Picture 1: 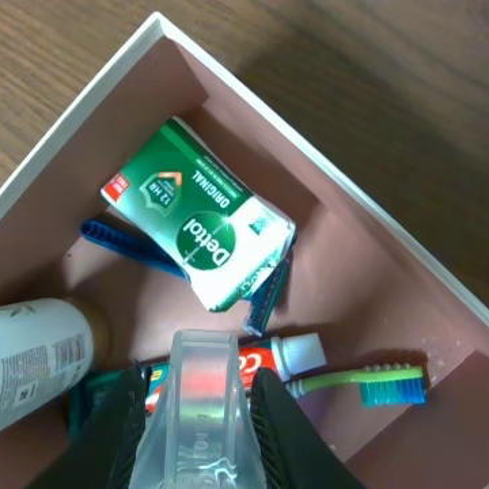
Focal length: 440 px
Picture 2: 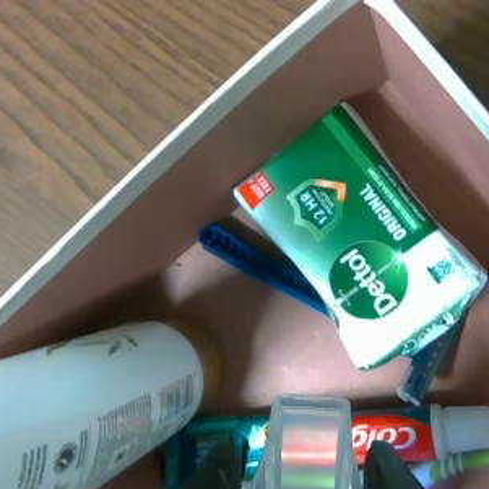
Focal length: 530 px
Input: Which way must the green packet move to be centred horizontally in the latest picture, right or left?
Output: left
